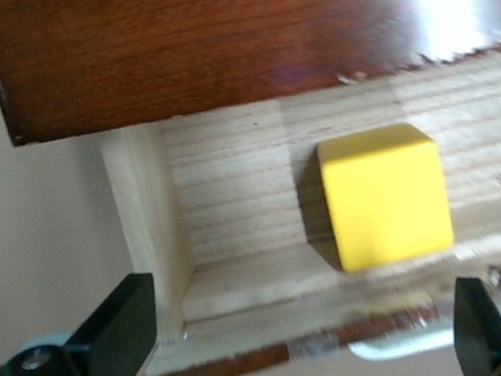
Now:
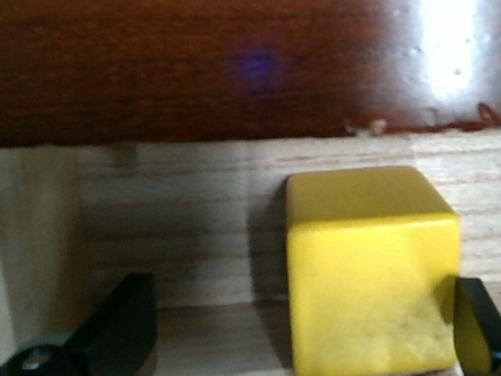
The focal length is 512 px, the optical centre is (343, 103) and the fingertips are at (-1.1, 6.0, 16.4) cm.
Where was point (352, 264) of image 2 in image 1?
[369, 183]
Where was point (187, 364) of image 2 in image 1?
[268, 280]
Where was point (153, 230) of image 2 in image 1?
[228, 197]
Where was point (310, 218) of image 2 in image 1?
[334, 157]
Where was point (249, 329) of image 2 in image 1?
[308, 255]
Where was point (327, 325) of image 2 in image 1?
[359, 227]
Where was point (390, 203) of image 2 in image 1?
[389, 141]
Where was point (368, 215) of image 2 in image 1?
[373, 149]
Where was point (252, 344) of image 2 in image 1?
[311, 262]
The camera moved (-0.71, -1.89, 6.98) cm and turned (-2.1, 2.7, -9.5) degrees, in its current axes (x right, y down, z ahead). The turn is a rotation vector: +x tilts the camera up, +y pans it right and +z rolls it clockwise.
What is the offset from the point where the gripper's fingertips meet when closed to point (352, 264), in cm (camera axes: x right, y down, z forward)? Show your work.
Match in image 1: (369, 183)
Lens distortion: small
Without the rotation = (369, 183) rotated by (2.1, -2.7, 9.5) degrees = (333, 165)
Shift in y = 165 - 264 = -99 px
Pixels from centre = 165 - 103 = 62 px
Depth = (focal length × move down - pixels from centre × move ahead) / shift = (512 × (-1.89) - 62 × 6.98) / (-99) = (-967.68 - 432.76) / (-99) = -1400.44 / (-99) = 14.1 cm
Right of the camera = (x - centre x) × depth / focal length = (352 - 343) × 14.1 / 512 = 0.2 cm
Down from the camera = (y - centre y) × depth / focal length = (264 - 103) × 14.1 / 512 = 4.4 cm
From the fingertips = (right, down, depth) - fingertips = (0.2, 4.4, 14.1) - (-1.1, 6.0, 16.4) = (1.3, -1.6, -2.3) cm
Is that point where the fingertips would close? maybe
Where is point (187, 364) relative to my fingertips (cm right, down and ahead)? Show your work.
Match in image 1: (268, 280)
Lens distortion: small
Without the rotation = (268, 280) rotated by (2.1, -2.7, 9.5) degrees = (218, 244)
Shift in y = 244 - 364 = -120 px
Pixels from centre = 244 - 103 = 141 px
Depth = (focal length × move down - pixels from centre × move ahead) / shift = (512 × (-1.89) - 141 × 6.98) / (-120) = (-967.68 - 984.18) / (-120) = -1951.86 / (-120) = 16.3 cm
Right of the camera ≈ -5.0 cm
Down from the camera ≈ 8.5 cm
From the fingertips = (right, down, depth) - fingertips = (-5.0, 8.5, 16.3) - (-1.1, 6.0, 16.4) = (-3.9, 2.5, -0.1) cm
Is that point where the fingertips would close? no
